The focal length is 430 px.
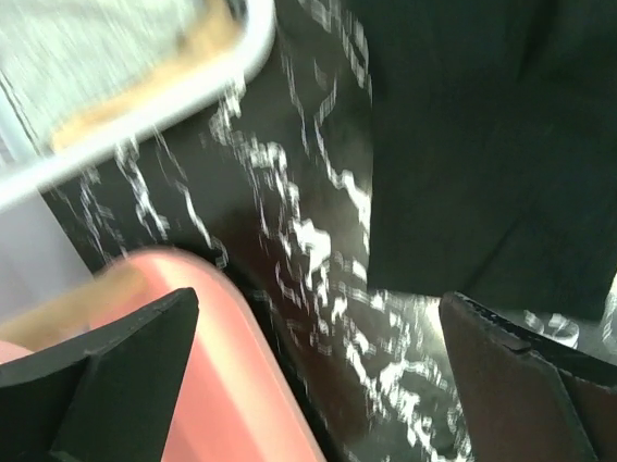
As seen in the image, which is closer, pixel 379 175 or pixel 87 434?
pixel 87 434

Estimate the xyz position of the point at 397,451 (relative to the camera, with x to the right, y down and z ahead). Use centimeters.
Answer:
(8.6, 21.2, 39.5)

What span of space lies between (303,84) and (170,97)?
10.8 cm

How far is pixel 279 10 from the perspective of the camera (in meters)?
0.32

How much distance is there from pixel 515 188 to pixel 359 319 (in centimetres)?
16.5

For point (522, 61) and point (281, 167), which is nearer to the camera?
point (522, 61)

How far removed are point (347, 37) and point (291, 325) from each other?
246 millimetres

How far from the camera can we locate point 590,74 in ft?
0.89

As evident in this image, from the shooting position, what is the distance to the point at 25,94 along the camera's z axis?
0.34m

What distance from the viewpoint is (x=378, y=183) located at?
333 mm

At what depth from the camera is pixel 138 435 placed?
0.337 ft

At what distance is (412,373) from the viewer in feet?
1.21

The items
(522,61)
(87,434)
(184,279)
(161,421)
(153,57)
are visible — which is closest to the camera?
(87,434)

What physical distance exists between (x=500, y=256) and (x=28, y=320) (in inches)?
13.52

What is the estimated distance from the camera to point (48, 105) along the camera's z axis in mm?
336

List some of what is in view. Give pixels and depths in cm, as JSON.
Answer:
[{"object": "shirt", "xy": [496, 146], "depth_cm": 30.0}]

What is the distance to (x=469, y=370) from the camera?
119mm

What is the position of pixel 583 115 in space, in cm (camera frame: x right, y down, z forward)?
(18.5, -7.8, 27.9)
